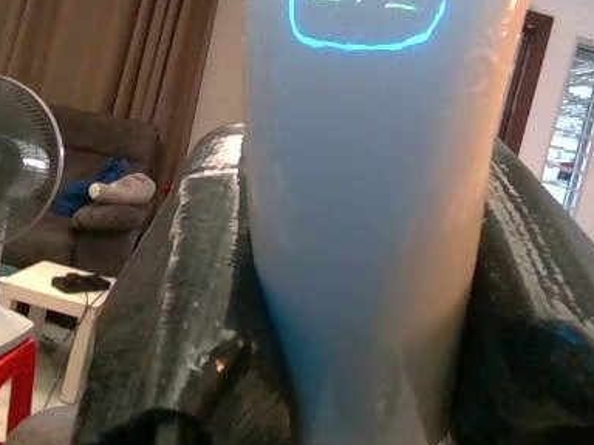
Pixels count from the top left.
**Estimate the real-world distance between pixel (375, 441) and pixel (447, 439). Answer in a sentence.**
It comes to 0.5 inches.

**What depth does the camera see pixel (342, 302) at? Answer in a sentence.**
It's roughly 2.3 inches from the lens.

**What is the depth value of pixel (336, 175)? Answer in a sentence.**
It's 2.2 inches away.

